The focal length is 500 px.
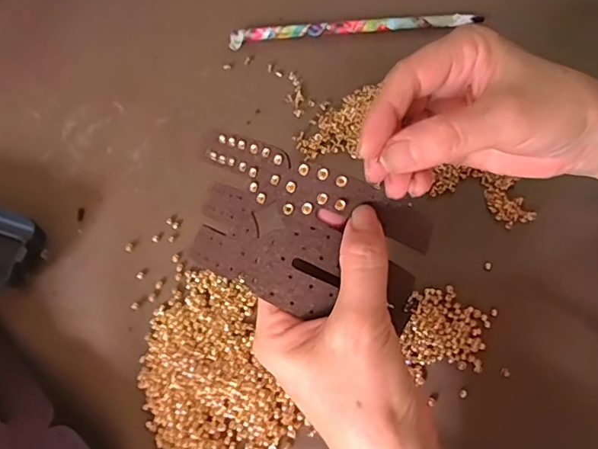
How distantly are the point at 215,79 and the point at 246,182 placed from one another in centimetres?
18.9

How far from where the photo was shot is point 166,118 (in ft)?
1.300

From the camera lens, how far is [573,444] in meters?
0.272

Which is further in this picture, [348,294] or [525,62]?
[525,62]

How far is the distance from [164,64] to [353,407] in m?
0.335

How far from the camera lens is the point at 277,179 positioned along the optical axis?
0.783 feet

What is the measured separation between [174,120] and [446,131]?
0.801 feet

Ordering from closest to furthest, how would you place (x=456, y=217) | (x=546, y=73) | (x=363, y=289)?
(x=363, y=289) < (x=546, y=73) < (x=456, y=217)

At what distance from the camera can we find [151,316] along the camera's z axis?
1.072ft

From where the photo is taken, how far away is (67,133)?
0.398m

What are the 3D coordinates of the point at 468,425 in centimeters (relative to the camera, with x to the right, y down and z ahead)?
(9.7, 11.5, 28.0)

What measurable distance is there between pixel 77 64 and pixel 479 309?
0.368 metres

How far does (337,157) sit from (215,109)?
0.345 feet

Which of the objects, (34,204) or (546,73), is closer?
(546,73)

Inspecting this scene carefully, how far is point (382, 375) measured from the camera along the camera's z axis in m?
0.200

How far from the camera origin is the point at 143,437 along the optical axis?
0.958 ft

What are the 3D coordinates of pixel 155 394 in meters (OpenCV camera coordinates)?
(-0.085, 0.102, 0.301)

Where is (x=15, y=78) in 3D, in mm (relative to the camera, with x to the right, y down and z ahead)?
(-232, -120, 424)

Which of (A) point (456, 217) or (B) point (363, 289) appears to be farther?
(A) point (456, 217)

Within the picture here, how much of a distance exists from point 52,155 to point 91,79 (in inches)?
2.87

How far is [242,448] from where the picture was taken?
288 mm

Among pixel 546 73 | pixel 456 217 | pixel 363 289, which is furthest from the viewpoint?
pixel 456 217

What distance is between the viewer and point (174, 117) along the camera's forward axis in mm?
396
